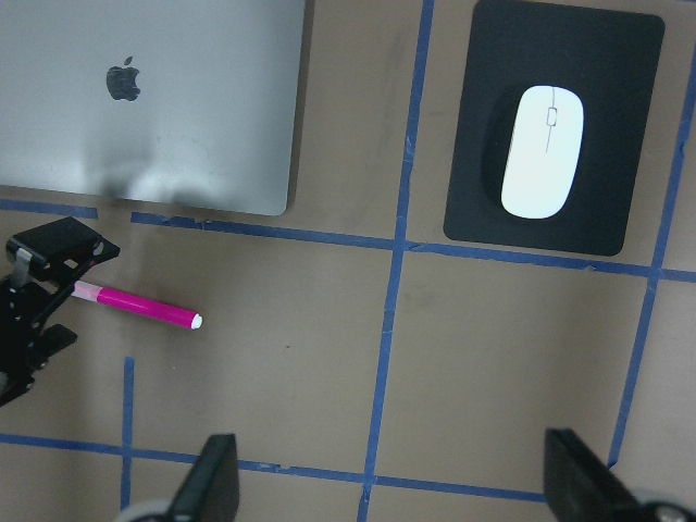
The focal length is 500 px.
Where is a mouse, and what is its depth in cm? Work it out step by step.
Pixel: (549, 120)
Opposite edges: (530, 219), (557, 85)
Size in the image = sqrt((557 - 530)^2 + (219 - 85)^2) = 137 px
Actual size ≈ 11.4 cm
Distance = focal length * actual size / size in the image = 500 * 11.4 / 137 = 41.6 cm
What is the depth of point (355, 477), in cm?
51.0
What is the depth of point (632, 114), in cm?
44.2
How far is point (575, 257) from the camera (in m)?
0.465
